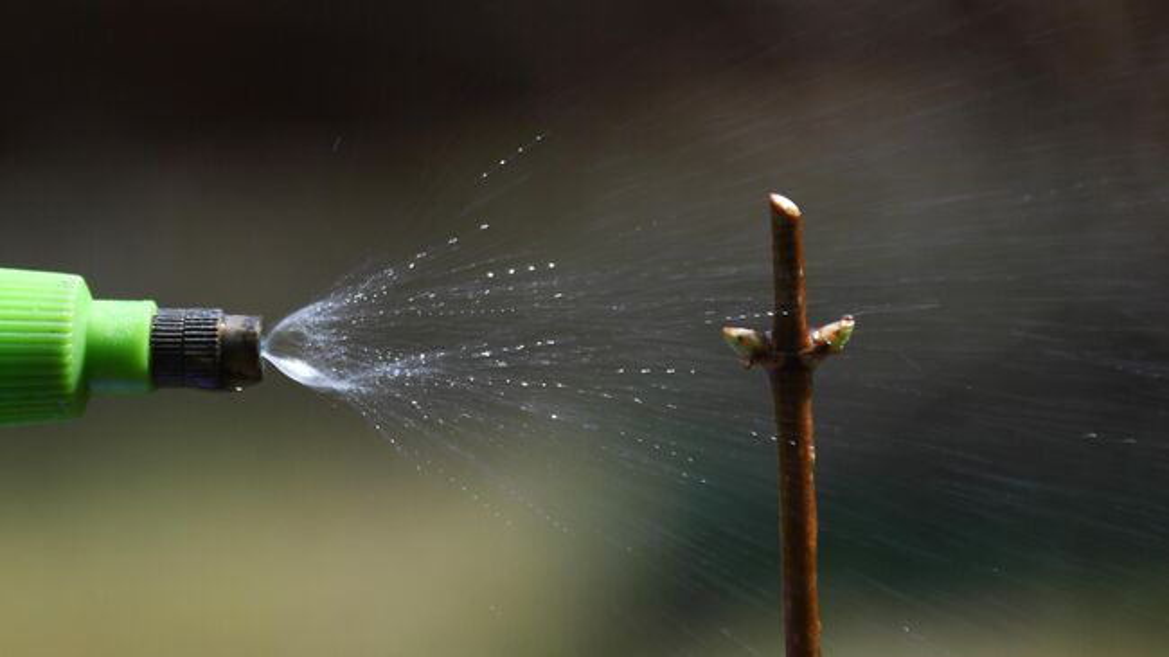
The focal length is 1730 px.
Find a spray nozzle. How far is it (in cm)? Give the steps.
Location: (205, 350)
Edge pixels: (151, 344), (259, 355)
Size in the image = √((259 − 151)² + (355 − 344)²) = 109 px
Actual size ≈ 1.6 cm
Depth = focal length × actual size / size in the image = 1730 × 1.6 / 109 = 25.4 cm
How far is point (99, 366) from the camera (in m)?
0.255
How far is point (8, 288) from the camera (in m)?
0.251
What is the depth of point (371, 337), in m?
0.321
